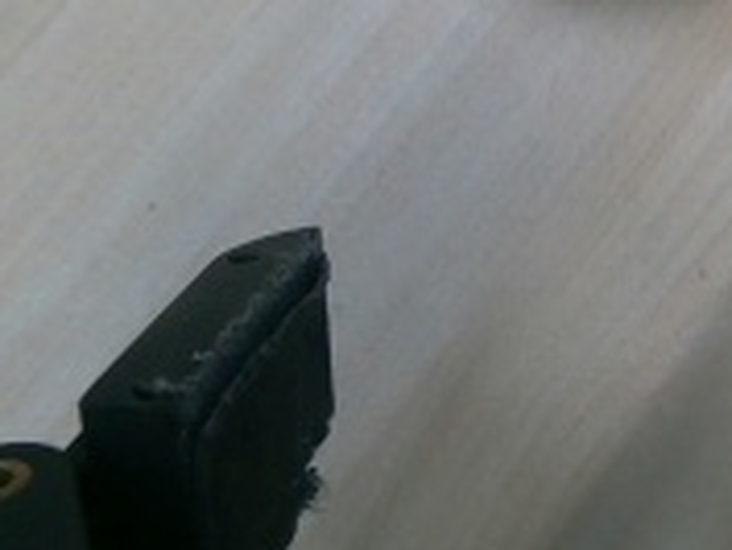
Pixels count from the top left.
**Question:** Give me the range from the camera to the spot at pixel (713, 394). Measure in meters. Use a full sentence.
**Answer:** The spot at pixel (713, 394) appears at a camera distance of 0.120 meters.

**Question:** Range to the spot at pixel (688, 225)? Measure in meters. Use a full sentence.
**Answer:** Seen from the camera, the spot at pixel (688, 225) lies at a depth of 0.123 meters.

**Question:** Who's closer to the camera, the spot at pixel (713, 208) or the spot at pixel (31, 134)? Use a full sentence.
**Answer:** In the comparison between the spot at pixel (713, 208) and the spot at pixel (31, 134), the closer to the camera is the spot at pixel (713, 208).

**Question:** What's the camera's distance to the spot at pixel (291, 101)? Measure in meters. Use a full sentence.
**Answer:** The photo places the spot at pixel (291, 101) at a depth of 0.138 meters.

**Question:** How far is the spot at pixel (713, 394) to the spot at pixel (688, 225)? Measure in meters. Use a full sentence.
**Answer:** The straight-line distance between the spot at pixel (713, 394) and the spot at pixel (688, 225) is 0.024 meters.

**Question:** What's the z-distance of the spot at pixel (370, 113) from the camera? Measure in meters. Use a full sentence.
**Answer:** The camera is separated from the spot at pixel (370, 113) by 0.135 meters.

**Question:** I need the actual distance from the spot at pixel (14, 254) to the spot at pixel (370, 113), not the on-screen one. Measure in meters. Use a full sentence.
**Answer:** From the spot at pixel (14, 254) to the spot at pixel (370, 113) it is 0.056 meters.

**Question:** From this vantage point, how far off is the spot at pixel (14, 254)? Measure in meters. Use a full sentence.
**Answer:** Along the camera's viewing axis, the spot at pixel (14, 254) is 0.142 meters out.

